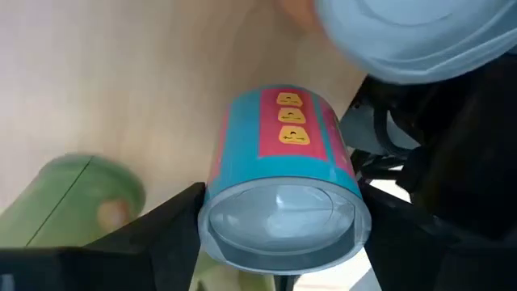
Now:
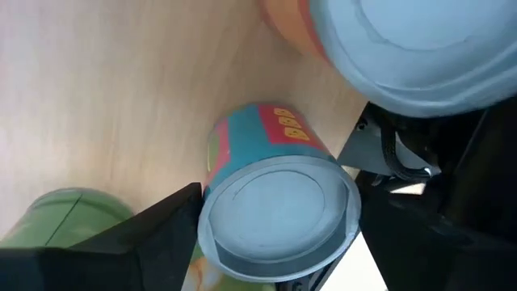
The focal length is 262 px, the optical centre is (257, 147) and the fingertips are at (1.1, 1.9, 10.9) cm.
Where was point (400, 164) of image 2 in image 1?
[391, 143]
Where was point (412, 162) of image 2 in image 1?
[401, 141]
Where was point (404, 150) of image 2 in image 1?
[394, 129]
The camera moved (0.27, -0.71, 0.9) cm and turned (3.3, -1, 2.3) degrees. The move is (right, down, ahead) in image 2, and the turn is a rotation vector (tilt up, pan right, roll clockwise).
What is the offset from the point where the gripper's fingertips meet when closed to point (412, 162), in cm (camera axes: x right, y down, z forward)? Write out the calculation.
Match in image 1: (401, 141)
Lens distortion: small
Corrected for the turn = (401, 141) rotated by (-3.3, 1, -2.3) degrees = (407, 150)
Disparity in y = 150 - 162 = -12 px
Pixels from centre = 150 - 147 = 3 px
Depth = (focal length * move down - pixels from centre * move ahead) / disparity = (262 * (-0.71) - 3 * 0.9) / (-12) = (-186.02 - 2.7) / (-12) = -188.72 / (-12) = 15.7 cm
Right of the camera = (x - centre x) * depth / focal length = (412 - 257) * 15.7 / 262 = 9.3 cm
Down from the camera = (y - centre y) * depth / focal length = (162 - 147) * 15.7 / 262 = 0.9 cm
Offset = (right, down, depth) - fingertips = (9.3, 0.9, 15.7) - (1.1, 1.9, 10.9) = (8.2, -1.0, 4.8) cm
Between the fingers? no
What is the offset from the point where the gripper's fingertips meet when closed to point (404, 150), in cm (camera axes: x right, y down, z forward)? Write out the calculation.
Match in image 1: (394, 129)
Lens distortion: small
Corrected for the turn = (394, 129) rotated by (-3.3, 1, -2.3) degrees = (399, 138)
Disparity in y = 138 - 150 = -12 px
Pixels from centre = 138 - 147 = -9 px
Depth = (focal length * move down - pixels from centre * move ahead) / disparity = (262 * (-0.71) - (-9) * 0.9) / (-12) = (-186.02 - (-8.1)) / (-12) = -177.92 / (-12) = 14.8 cm
Right of the camera = (x - centre x) * depth / focal length = (404 - 257) * 14.8 / 262 = 8.3 cm
Down from the camera = (y - centre y) * depth / focal length = (150 - 147) * 14.8 / 262 = 0.2 cm
Offset = (right, down, depth) - fingertips = (8.3, 0.2, 14.8) - (1.1, 1.9, 10.9) = (7.2, -1.7, 3.9) cm
Between the fingers? no
